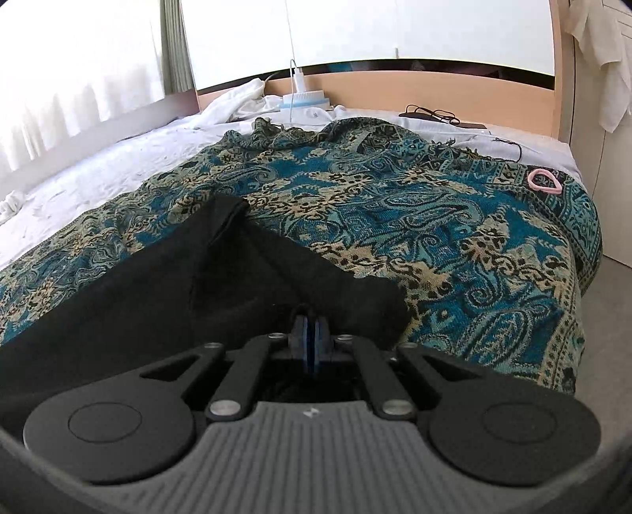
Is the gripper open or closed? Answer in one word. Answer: Closed
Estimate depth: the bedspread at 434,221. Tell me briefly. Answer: It's about 220 mm away.
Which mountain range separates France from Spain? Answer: The Pyrenees
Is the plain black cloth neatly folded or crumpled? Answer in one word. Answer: Crumpled
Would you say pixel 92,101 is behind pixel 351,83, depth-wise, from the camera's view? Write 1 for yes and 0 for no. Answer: 1
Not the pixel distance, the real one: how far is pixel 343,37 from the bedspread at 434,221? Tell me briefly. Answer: roughly 712 mm
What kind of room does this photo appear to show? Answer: A bedroom
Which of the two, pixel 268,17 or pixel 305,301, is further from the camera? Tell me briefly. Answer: I'd go with pixel 268,17.
